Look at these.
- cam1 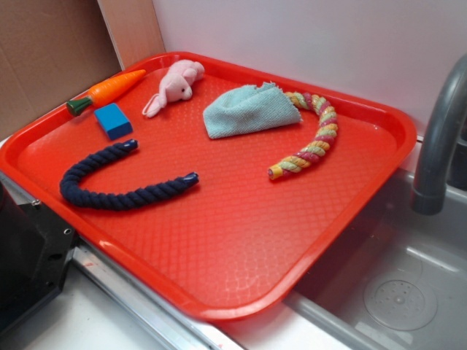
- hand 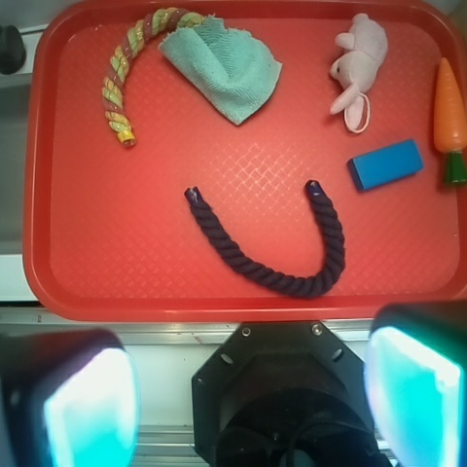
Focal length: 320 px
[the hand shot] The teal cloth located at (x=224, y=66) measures 65mm across.
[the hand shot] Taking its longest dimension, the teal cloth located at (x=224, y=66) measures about 93mm.
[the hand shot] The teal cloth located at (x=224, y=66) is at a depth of 276mm.
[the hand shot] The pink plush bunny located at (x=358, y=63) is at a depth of 272mm.
